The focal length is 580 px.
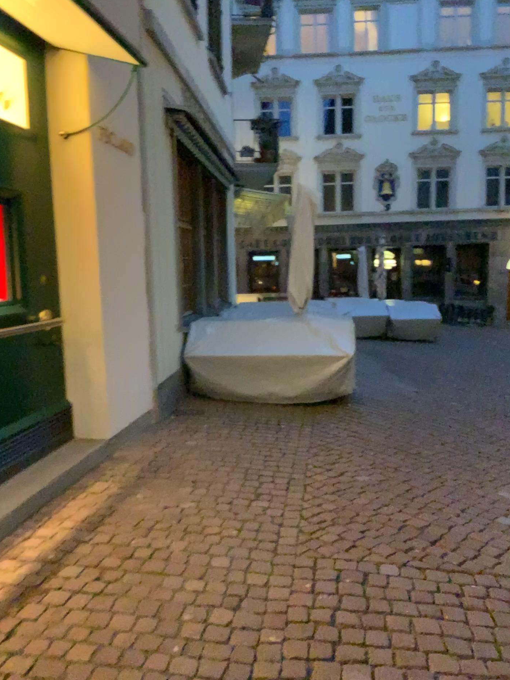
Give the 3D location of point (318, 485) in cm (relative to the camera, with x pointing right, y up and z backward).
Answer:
(42, -96, -387)

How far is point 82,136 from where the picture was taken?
13.6ft

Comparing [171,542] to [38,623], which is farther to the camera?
[171,542]

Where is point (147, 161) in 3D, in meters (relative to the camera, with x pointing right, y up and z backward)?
(-0.91, 1.52, -4.90)

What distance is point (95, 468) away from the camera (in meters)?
3.99

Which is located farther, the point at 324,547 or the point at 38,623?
the point at 324,547

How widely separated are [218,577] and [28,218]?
8.32ft

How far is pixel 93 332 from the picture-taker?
170 inches

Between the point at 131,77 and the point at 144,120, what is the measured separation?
363mm

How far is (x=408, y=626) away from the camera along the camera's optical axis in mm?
2313

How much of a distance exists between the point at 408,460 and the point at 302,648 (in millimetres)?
2453

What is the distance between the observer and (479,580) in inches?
106

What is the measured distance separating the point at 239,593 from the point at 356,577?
1.82ft

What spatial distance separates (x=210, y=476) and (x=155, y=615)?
1.63 metres

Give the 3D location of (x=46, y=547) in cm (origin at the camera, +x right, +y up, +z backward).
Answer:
(-102, -102, -286)

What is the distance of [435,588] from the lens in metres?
2.60

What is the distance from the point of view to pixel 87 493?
11.7 ft

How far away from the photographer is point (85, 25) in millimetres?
3343

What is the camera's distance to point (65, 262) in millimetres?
4215

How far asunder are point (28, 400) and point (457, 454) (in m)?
3.19
